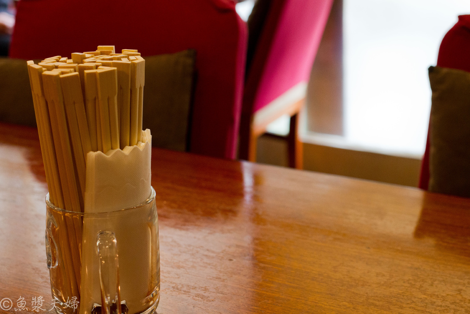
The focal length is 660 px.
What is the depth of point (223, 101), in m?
1.41
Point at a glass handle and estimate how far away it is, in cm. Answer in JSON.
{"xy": [51, 251], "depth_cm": 61.6}
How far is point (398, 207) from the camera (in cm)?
92.6
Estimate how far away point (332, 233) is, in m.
0.83
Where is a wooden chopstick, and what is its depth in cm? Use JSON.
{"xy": [46, 134], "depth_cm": 58.7}
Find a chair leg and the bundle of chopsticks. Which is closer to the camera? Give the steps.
Chair leg: pixel (294, 144), depth ~ 230.3 cm
Bundle of chopsticks: pixel (84, 113), depth ~ 57.4 cm
Comparison: 57.4 < 230.3
Closer to the camera: bundle of chopsticks
